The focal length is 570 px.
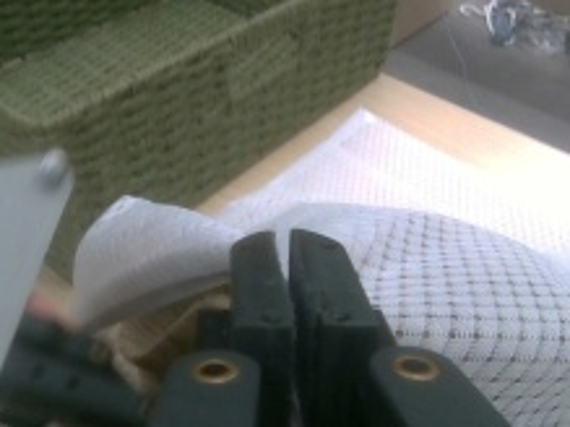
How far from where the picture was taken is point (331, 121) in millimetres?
494

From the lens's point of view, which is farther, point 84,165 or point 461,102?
point 461,102

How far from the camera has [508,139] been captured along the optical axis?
0.499 m

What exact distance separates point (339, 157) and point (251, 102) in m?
0.095

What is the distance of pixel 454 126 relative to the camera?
1.660 ft

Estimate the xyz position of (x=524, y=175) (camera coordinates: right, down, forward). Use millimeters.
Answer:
(187, -29, 466)

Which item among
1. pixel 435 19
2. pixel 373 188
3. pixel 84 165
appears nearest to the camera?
pixel 84 165

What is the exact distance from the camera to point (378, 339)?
78mm

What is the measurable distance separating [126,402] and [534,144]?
1.434 ft

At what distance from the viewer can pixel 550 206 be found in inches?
17.40

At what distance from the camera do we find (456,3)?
2175 mm

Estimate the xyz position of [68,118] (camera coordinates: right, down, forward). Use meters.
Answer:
(-0.107, -0.047, 0.274)

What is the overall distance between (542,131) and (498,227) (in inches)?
55.43

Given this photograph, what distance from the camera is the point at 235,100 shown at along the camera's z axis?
382mm

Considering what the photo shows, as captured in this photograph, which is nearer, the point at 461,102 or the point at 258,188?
the point at 258,188

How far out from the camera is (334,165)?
45.1cm

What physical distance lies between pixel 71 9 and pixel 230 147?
0.253 m
